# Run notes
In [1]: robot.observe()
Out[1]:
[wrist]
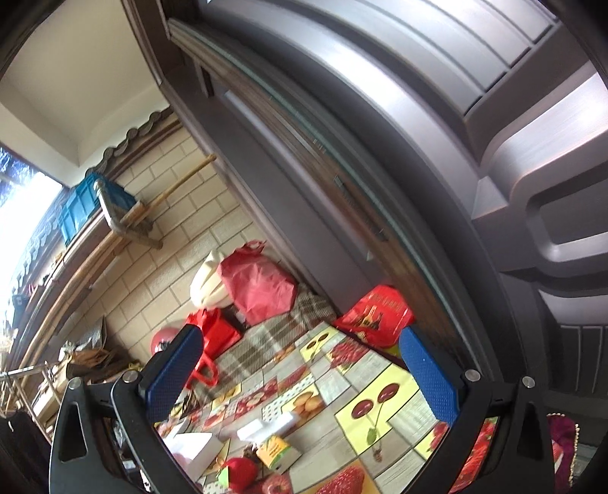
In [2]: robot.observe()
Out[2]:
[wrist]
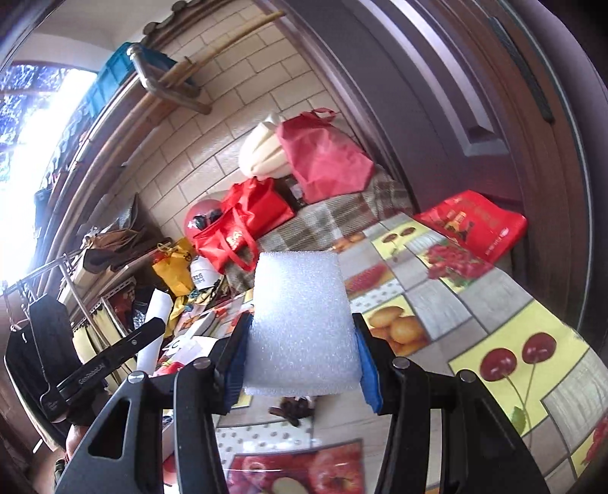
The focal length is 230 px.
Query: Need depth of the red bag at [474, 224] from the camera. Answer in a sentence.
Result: The camera sees the red bag at [474, 224] at a depth of 50.1 cm.
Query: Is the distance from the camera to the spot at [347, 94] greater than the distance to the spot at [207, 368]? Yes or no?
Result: yes
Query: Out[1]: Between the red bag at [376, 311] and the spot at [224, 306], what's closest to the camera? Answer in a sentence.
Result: Between the spot at [224, 306] and the red bag at [376, 311], the nearer to the camera turns out to be the red bag at [376, 311].
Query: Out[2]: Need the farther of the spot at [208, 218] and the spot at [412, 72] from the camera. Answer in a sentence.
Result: Between the spot at [208, 218] and the spot at [412, 72], the more distant from the lens is the spot at [208, 218].
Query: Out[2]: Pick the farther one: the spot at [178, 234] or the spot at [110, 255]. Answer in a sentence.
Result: Comparing how far the spot at [178, 234] and the spot at [110, 255] are from the camera, the farther is the spot at [178, 234].
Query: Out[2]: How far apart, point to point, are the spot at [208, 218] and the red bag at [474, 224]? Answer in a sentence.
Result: The estimated distance from the red bag at [474, 224] to the spot at [208, 218] is 97.1 cm.
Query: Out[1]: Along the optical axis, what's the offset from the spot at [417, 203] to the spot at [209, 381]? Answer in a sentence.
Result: Relative to the camera, the spot at [209, 381] is deeper than the spot at [417, 203] by 42.4 cm.
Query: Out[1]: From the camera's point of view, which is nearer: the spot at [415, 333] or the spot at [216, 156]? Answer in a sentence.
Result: Out of the spot at [415, 333] and the spot at [216, 156], closest to the camera is the spot at [415, 333].
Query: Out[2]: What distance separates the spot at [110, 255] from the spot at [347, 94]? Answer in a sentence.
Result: The straight-line distance between the spot at [110, 255] and the spot at [347, 94] is 119.8 cm.
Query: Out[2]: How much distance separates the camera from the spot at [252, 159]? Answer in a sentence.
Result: Looking through the camera, the spot at [252, 159] is about 80.9 cm away.
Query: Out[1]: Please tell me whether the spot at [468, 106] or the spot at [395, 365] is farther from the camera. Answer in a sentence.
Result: Of the spot at [468, 106] and the spot at [395, 365], the one farther from the camera is the spot at [395, 365].
